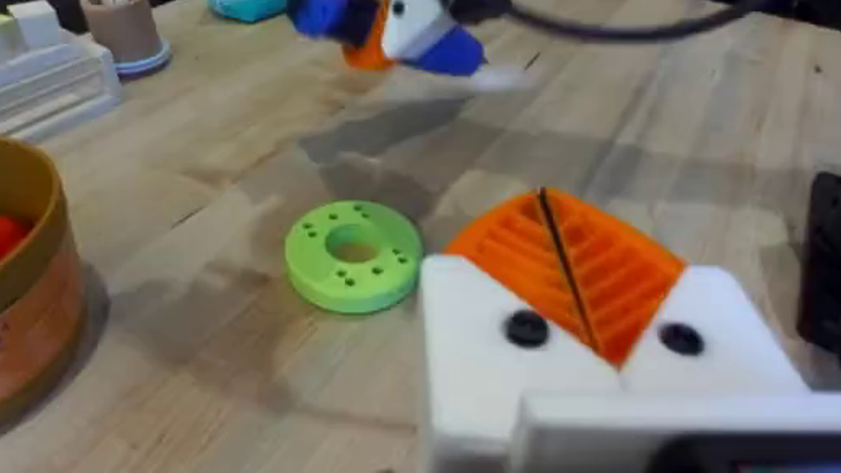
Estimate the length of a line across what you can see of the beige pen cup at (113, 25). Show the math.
Real size: about 5.6 cm
Endpoints: (91, 32), (152, 15)
Size in the image = sqrt((152 - 91)^2 + (32 - 15)^2) = 63 px
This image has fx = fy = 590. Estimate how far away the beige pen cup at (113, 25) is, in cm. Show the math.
Depth = focal length * real size / size in the image = 590 * 5.6 / 63 = 52.4 cm
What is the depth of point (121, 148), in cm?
48.1
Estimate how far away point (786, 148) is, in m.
0.54
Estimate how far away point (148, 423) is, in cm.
29.9
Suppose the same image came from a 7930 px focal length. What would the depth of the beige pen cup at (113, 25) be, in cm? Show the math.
Depth = focal length * real size / size in the image = 7930 * 5.6 / 63 = 704.9 cm
